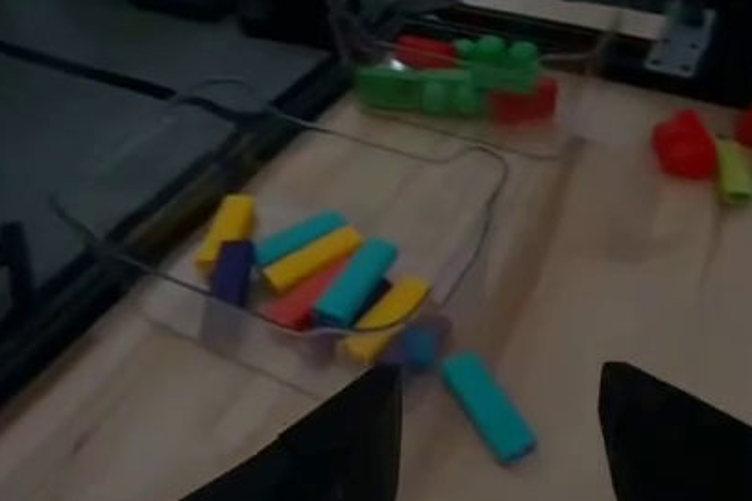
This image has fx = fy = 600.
<question>How much farther forward along the approach axis is the yellow block @ <291, 268> than the fingertips?</question>
<answer>31.5 centimetres</answer>
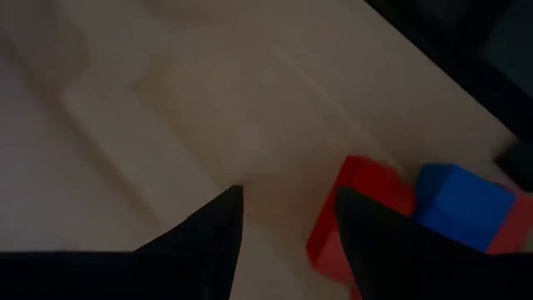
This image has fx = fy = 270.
<question>How much farther forward along the approach axis is the chunky red block @ <371, 177> than the fingertips?</question>
<answer>2.7 centimetres</answer>
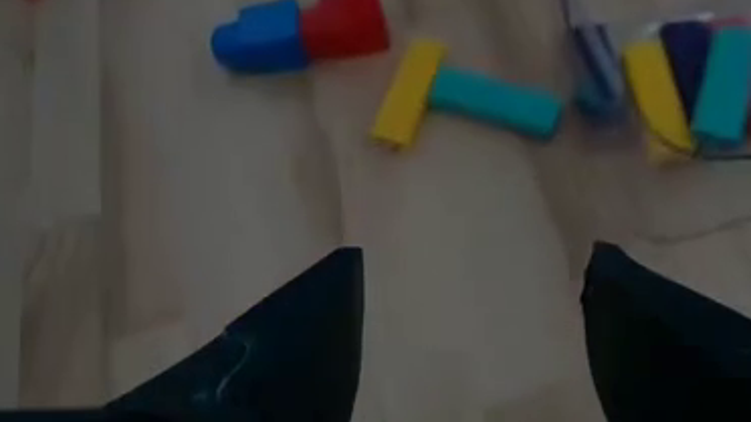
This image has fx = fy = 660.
<question>How much farther forward along the approach axis is the long dark purple block @ <683, 35> than the fingertips?</question>
<answer>29.4 centimetres</answer>
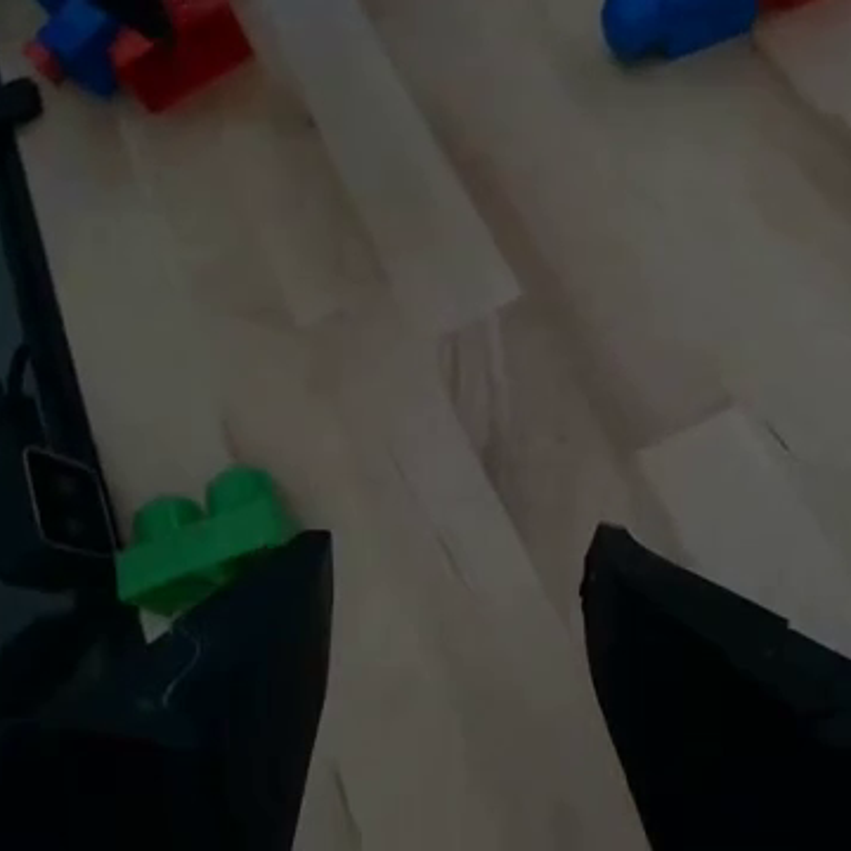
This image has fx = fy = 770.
<question>How much farther forward along the approach axis is the red block @ <169, 69> than the fingertips?</question>
<answer>32.3 centimetres</answer>
